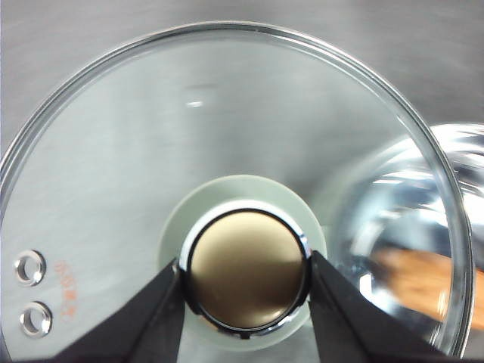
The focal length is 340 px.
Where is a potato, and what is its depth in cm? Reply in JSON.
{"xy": [423, 279], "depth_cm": 30.6}
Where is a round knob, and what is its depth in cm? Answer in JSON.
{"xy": [246, 271], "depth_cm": 9.3}
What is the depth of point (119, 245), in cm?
37.8
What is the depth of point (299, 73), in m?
0.411
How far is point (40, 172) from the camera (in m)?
0.388
